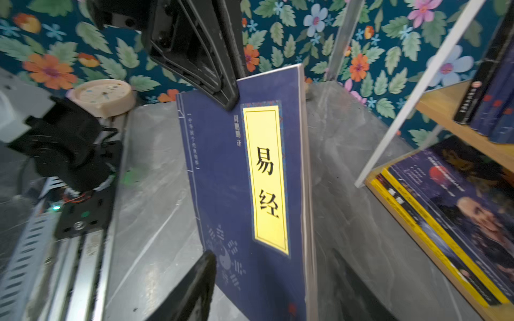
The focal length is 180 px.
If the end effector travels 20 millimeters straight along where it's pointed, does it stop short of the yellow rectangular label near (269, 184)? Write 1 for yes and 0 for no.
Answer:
1
